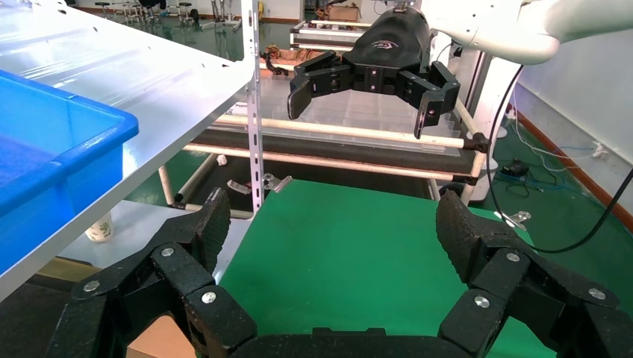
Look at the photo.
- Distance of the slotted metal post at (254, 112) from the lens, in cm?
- 65.0 cm from the camera.
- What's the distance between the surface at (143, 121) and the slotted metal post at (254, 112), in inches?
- That's roughly 10.0 in.
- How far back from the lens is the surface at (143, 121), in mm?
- I'd estimate 426 mm.
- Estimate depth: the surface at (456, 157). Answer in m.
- Approximately 1.012 m.
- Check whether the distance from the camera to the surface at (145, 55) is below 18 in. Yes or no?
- no
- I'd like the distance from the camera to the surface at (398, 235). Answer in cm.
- Somewhere near 68.1 cm.
